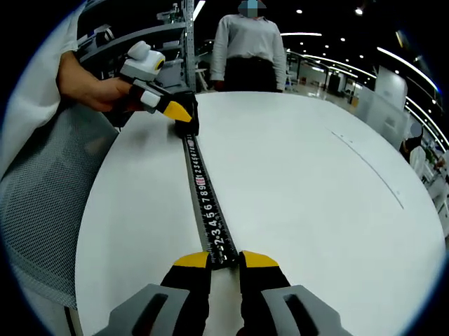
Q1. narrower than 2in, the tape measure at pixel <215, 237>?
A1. Yes

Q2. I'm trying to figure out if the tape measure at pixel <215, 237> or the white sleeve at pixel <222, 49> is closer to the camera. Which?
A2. The tape measure, it seems.

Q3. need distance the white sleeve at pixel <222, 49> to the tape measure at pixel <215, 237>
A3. Just about 1065mm.

